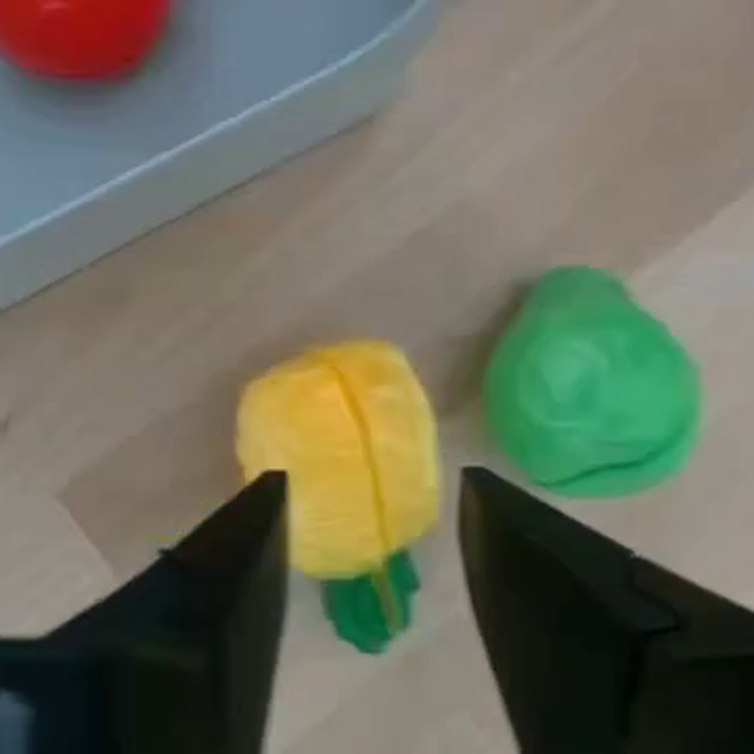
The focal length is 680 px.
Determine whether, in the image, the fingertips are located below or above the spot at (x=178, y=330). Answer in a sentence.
In the image, the fingertips are below the spot at (x=178, y=330).
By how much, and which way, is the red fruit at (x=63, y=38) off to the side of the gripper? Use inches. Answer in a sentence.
It's 2.7 in to the left.
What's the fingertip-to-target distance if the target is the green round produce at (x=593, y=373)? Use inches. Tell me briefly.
Something like 3.2 in.
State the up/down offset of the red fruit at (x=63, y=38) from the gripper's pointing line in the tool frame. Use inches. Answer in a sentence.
Go 3.0 in up.
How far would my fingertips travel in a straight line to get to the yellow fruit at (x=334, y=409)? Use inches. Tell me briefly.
roughly 2.2 in
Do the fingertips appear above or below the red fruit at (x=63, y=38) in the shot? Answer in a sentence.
The fingertips appear below the red fruit at (x=63, y=38) in the shot.
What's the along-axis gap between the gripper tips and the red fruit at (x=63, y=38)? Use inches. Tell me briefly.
Something like 3.4 in.
